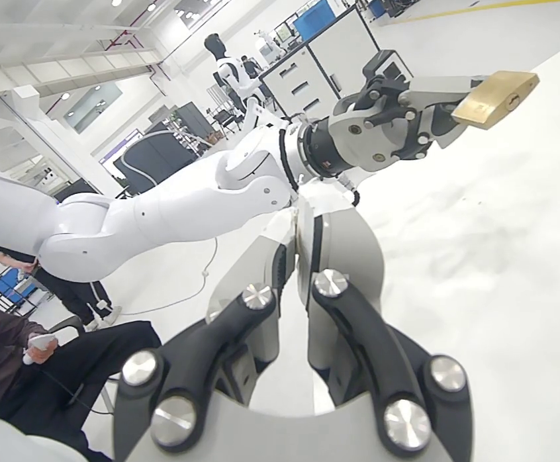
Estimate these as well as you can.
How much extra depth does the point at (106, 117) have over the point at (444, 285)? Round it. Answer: 561cm
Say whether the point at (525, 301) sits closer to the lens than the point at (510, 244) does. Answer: Yes
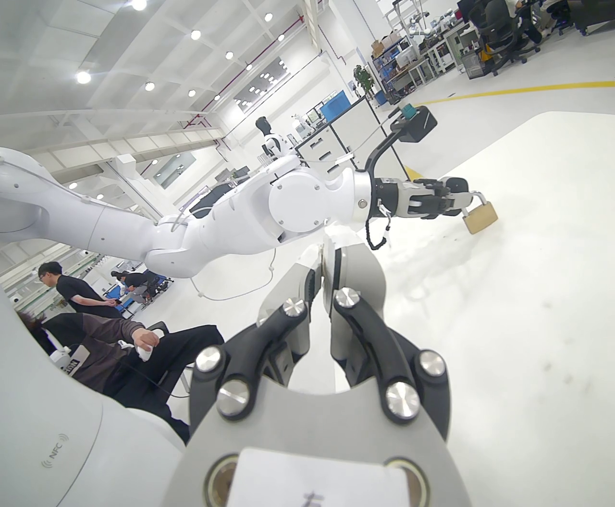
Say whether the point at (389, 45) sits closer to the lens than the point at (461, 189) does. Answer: No
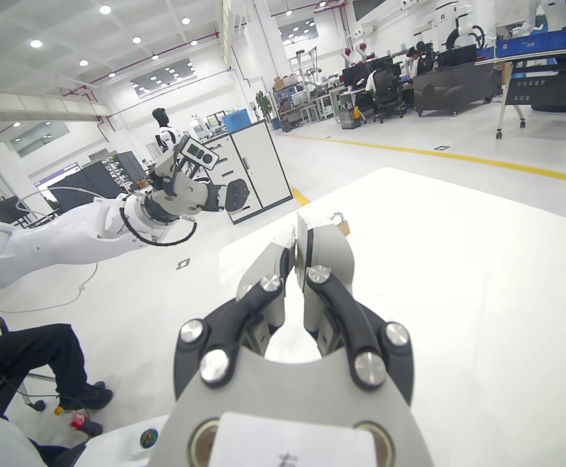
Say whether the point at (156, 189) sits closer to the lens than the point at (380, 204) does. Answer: Yes
